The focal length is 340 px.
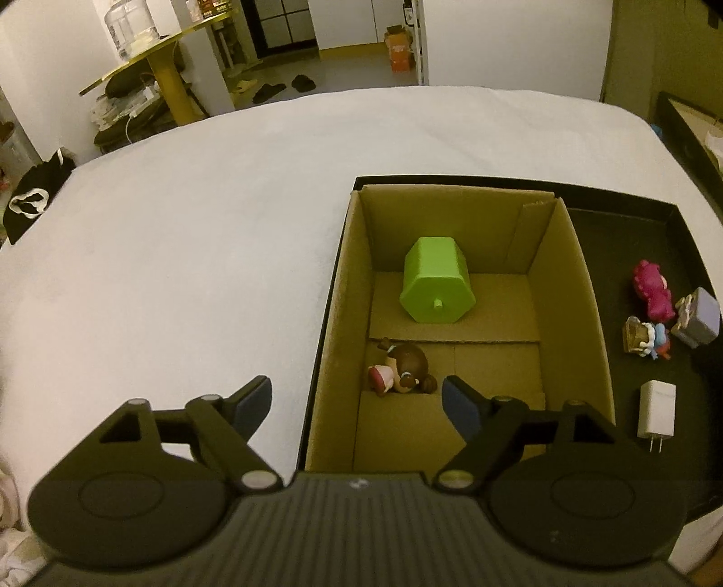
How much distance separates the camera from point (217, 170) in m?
0.466

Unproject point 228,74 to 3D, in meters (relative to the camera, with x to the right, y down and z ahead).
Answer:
(-1.061, -1.876, 2.172)

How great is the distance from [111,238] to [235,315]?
326 millimetres

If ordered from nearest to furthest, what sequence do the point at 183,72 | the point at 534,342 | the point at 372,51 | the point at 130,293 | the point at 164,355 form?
1. the point at 534,342
2. the point at 164,355
3. the point at 130,293
4. the point at 183,72
5. the point at 372,51

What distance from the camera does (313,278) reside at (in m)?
0.311

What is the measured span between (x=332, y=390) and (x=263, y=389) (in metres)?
0.047

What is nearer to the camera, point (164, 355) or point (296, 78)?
point (164, 355)

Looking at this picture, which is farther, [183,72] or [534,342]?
[183,72]

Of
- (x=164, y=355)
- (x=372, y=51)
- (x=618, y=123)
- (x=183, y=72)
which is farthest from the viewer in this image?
(x=372, y=51)

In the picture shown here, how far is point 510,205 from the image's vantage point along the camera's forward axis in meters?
0.208

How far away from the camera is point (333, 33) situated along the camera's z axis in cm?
185.7

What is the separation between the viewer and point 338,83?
1.644 m

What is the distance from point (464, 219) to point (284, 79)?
7.275 feet

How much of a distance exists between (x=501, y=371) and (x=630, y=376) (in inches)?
4.84

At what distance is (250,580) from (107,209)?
26.65 inches

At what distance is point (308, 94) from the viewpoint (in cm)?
161.2

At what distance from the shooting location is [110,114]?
1009 millimetres

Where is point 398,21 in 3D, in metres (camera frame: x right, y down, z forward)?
(0.293, -1.962, 1.737)

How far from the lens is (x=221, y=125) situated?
576 millimetres

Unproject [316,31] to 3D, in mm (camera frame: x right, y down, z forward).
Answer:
(-295, -1953, 1846)

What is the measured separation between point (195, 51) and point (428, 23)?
3.484 ft

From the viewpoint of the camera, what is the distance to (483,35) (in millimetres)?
991
